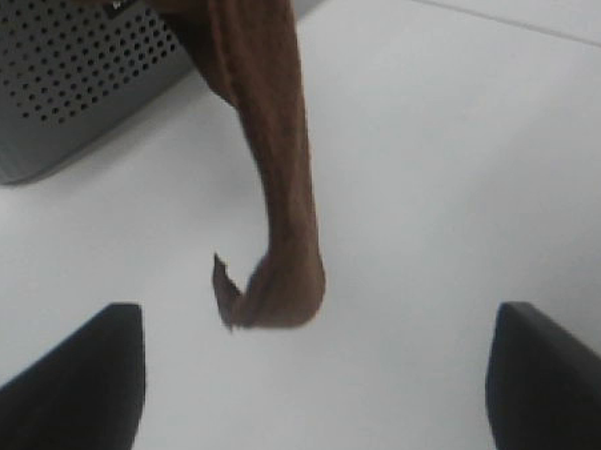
Q: How far into the scene is pixel [508, 434], counting from the camera? Give it in metres.
A: Approximately 0.113 metres.
Q: I need to know which of pixel [95, 273] and pixel [173, 117] is farther from the camera.
A: Pixel [173, 117].
Q: Give me the depth of pixel [556, 87]. Give it in metres.
A: Approximately 0.378 metres.
Q: Work out how far pixel [356, 252] is from the camera's viewpoint. Give it in metres.
A: Approximately 0.334 metres.
Q: Between pixel [509, 209] and pixel [356, 252], what's the distance? Give it in metres.
A: Approximately 0.080 metres.
Q: How far into the scene is pixel [509, 209], counting from the camera? Give it in metres.
A: Approximately 0.332 metres.
